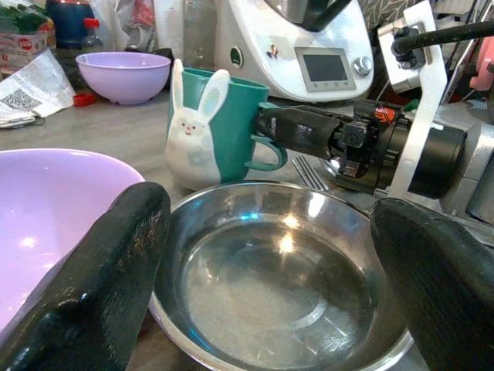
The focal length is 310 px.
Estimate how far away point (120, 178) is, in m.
0.19
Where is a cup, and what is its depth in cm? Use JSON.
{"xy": [214, 107], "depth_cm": 22.3}
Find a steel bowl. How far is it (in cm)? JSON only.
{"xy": [272, 282], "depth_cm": 20.5}
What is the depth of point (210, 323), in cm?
16.9
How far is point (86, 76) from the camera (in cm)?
46.5
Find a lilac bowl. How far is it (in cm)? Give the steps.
Location: (127, 77)
Endpoints: (83, 78), (167, 78)
Size in the image = 167 − 83 = 84 px
Real size ≈ 12.3 cm
Distance = focal length × real size / size in the image = 310 × 12.3 / 84 = 45.4 cm
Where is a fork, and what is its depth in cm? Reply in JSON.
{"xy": [309, 177], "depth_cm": 33.1}
